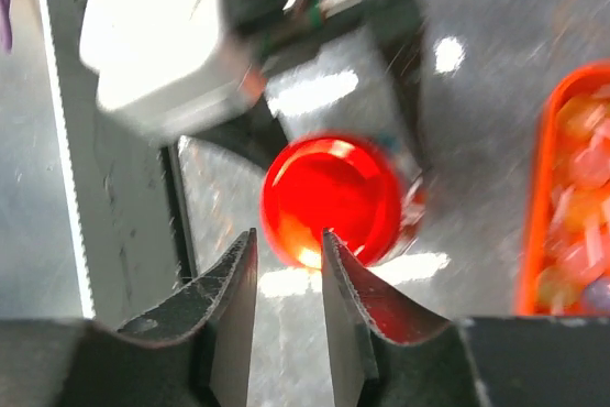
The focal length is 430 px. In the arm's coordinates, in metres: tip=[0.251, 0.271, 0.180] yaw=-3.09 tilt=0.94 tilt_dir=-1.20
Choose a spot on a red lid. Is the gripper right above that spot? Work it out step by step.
Red lid: at (332, 183)
Going straight down, the gripper lands at: (386, 215)
Offset right in the image ~ 0.002 m
Offset up in the image ~ 0.021 m
Image right, in the arm's axes = (cos(yaw), sin(yaw)) = (cos(-3.09), sin(-3.09)) = (-0.999, -0.052)
Image up, in the arm's axes = (-sin(yaw), cos(yaw)) = (0.052, -0.999)
Move = offset right * image right + offset up * image up = 0.002 * (-0.999, -0.052) + 0.021 * (0.052, -0.999) = (-0.001, -0.021) m
Goal = tip + move = (0.251, 0.271) + (-0.001, -0.021) = (0.250, 0.250) m
Length of the move = sqrt((-0.001)**2 + (-0.021)**2) = 0.021 m
Lined up (within 0.02 m)? 0.021 >= 0.02, so no
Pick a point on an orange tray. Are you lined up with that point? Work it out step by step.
Orange tray: at (594, 76)
Going straight down, the gripper lands at: (386, 215)
Offset right in the image ~ 0.114 m
Offset up in the image ~ 0.073 m
Image right, in the arm's axes = (cos(yaw), sin(yaw)) = (cos(-3.09), sin(-3.09)) = (-0.999, -0.052)
Image up, in the arm's axes = (-sin(yaw), cos(yaw)) = (0.052, -0.999)
Move = offset right * image right + offset up * image up = 0.114 * (-0.999, -0.052) + 0.073 * (0.052, -0.999) = (-0.110, -0.079) m
Goal = tip + move = (0.251, 0.271) + (-0.110, -0.079) = (0.141, 0.192) m
Length of the move = sqrt((-0.110)**2 + (-0.079)**2) = 0.135 m
Lined up (within 0.02 m)? 0.135 >= 0.02, so no
